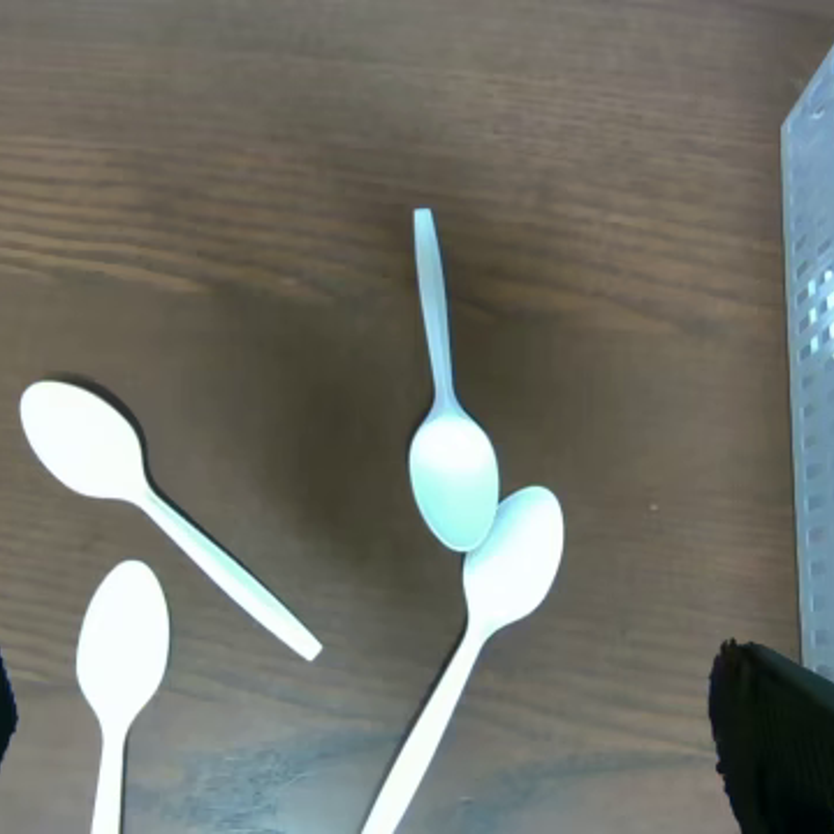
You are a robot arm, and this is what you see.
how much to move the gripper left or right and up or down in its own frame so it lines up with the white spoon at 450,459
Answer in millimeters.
42 to the right, 84 down
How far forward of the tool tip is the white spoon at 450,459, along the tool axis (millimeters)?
208
